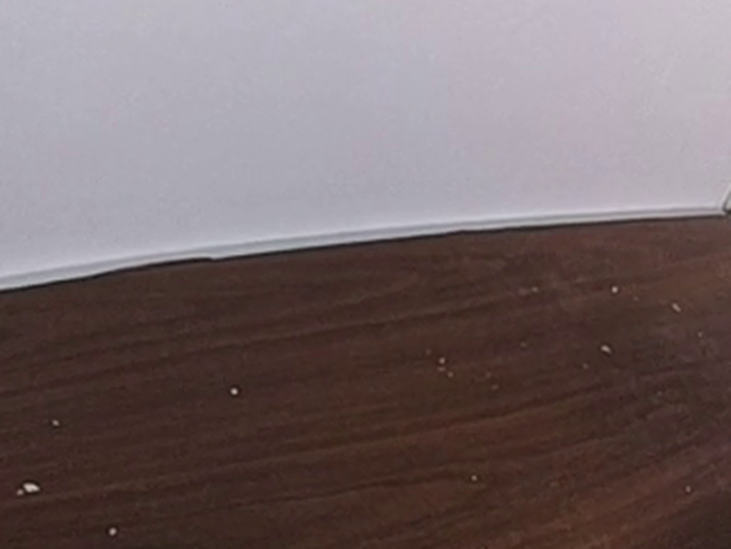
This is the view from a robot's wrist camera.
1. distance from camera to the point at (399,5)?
about 53.9 cm
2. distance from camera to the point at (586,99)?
about 66.5 cm
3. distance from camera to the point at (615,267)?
about 65.8 cm
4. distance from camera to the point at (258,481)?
about 41.1 cm
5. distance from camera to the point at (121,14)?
about 46.4 cm
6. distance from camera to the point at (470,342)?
about 53.7 cm
